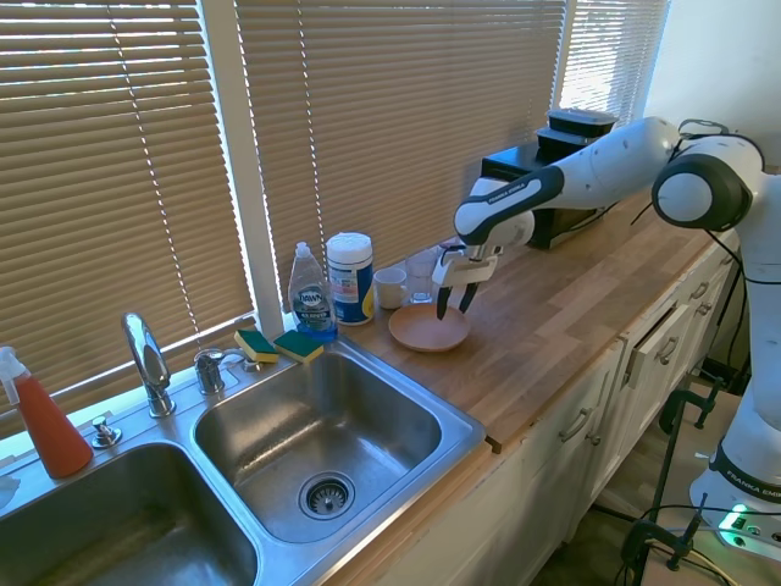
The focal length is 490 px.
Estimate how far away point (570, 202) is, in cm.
85.4
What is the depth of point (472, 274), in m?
1.169
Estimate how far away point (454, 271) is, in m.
1.112
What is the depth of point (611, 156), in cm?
78.3
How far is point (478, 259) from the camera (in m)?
1.143
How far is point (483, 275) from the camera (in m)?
1.206
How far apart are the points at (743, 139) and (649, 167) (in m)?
0.128
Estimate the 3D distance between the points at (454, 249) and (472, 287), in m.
0.153
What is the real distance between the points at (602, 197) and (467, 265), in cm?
37.4
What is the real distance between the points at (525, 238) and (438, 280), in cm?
20.9
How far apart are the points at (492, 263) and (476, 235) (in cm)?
25.7
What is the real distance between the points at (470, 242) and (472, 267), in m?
0.181
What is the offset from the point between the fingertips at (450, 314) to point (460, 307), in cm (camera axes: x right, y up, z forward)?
2.8, 1.8, 2.7
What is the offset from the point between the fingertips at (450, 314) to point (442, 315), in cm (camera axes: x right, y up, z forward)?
-2.6, -0.1, -4.3
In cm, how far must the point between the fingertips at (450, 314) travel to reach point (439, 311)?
5.1
